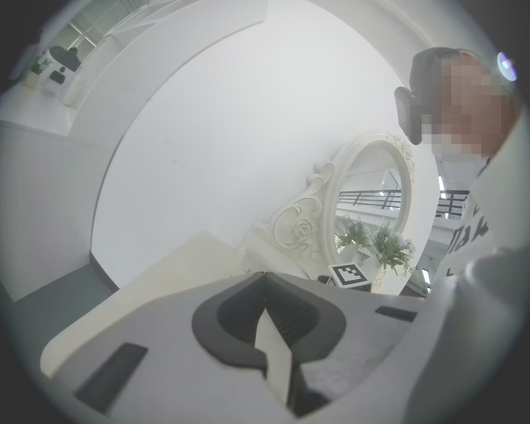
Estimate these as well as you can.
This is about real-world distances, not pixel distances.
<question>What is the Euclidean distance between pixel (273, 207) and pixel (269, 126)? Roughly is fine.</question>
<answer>It's about 27 centimeters.</answer>
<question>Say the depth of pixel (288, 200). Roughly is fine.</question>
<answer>40 centimeters.</answer>
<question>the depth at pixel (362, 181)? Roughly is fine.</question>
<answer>It's about 41 centimeters away.</answer>
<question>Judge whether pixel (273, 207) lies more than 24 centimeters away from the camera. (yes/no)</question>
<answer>Yes</answer>
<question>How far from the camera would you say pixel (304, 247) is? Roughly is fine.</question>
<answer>Its depth is about 38 centimeters.</answer>
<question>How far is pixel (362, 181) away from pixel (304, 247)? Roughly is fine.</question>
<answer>Just about 35 centimeters.</answer>
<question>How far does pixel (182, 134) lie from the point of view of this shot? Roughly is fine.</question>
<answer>Roughly 35 centimeters.</answer>
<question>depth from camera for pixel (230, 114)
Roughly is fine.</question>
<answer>About 35 centimeters.</answer>
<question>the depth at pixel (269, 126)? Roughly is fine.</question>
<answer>The camera is 37 centimeters from pixel (269, 126).</answer>
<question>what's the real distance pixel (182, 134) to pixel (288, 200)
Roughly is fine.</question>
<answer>About 43 centimeters.</answer>
